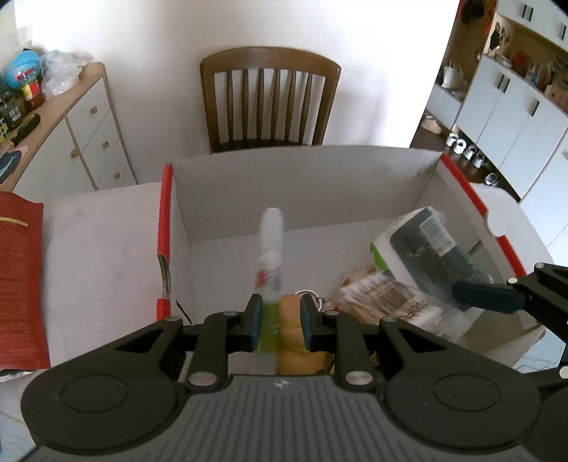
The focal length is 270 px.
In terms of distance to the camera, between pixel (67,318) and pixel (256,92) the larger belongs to pixel (256,92).
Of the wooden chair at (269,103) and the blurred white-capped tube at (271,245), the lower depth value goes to the blurred white-capped tube.
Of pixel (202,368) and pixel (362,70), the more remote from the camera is pixel (362,70).
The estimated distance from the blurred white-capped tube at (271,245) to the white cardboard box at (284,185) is 8.2cm.
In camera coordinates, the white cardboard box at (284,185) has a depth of 23.5cm.
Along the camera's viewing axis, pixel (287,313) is 18.5cm out.
